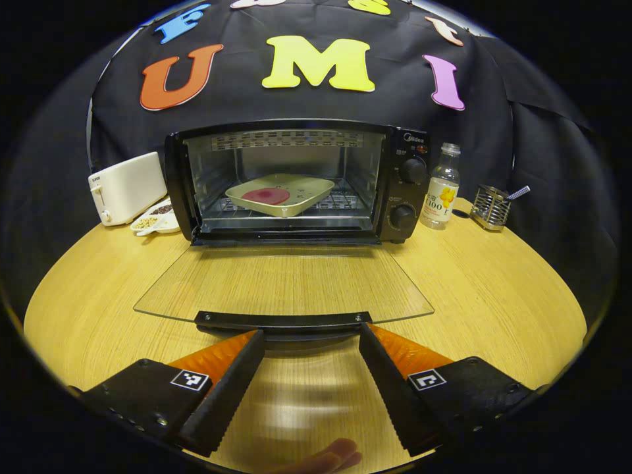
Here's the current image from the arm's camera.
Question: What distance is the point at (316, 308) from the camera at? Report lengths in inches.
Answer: 8.2 inches

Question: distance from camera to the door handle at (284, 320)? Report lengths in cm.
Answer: 14.8 centimeters

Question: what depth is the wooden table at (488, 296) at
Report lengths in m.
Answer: 0.208 meters

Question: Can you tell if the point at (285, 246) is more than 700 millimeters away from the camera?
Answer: no

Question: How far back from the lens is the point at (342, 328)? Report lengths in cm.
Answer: 14.8 centimeters

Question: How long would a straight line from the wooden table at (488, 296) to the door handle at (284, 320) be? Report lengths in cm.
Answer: 27.2 centimeters

